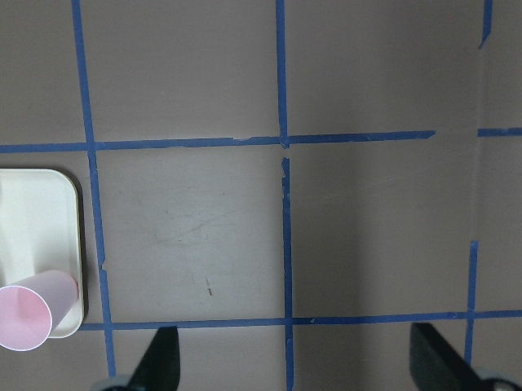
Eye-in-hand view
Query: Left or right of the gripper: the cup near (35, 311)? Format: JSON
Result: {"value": "left"}
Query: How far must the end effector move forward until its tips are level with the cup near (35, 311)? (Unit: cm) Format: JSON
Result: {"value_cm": 29.8}
